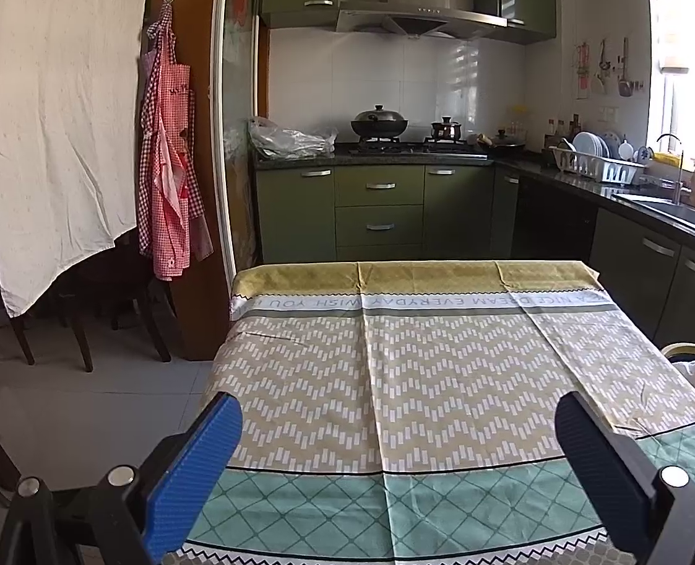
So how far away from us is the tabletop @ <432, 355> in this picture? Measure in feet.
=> It's 1.5 ft away.
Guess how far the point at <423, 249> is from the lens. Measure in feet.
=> That's 6.8 ft.
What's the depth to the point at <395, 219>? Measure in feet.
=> I'd estimate 6.5 ft.
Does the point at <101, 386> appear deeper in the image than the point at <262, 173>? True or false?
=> False.
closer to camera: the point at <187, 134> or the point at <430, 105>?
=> The point at <187, 134> is nearer.
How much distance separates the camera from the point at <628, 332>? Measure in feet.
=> It's roughly 1.5 ft from the lens.
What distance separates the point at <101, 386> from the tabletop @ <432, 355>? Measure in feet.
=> That's roughly 5.3 ft.
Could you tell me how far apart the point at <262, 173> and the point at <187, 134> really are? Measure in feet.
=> Around 2.1 ft, point to point.
